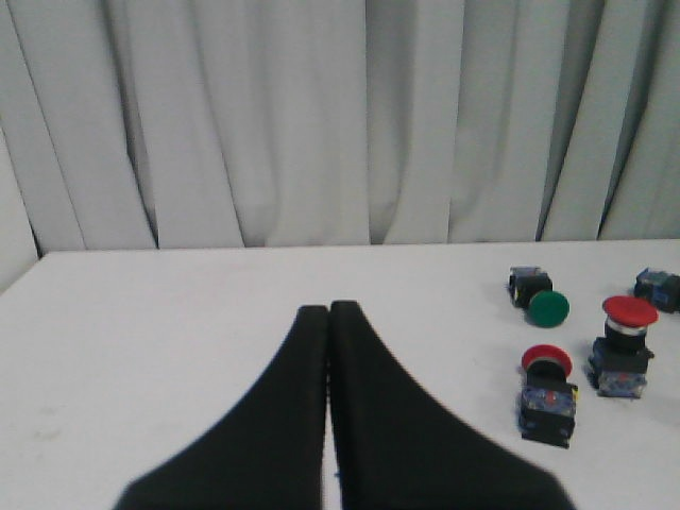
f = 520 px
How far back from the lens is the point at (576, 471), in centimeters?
about 36.0 centimeters
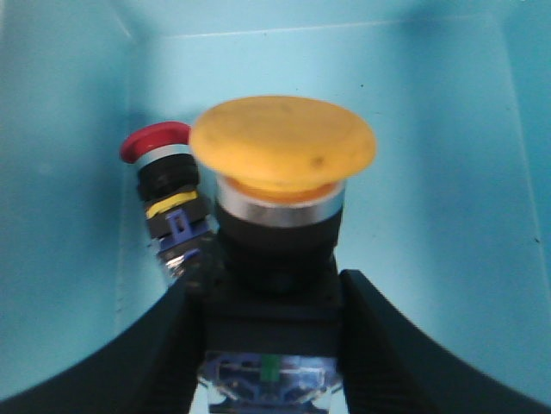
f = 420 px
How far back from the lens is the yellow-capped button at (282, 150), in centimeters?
about 8.3 centimeters
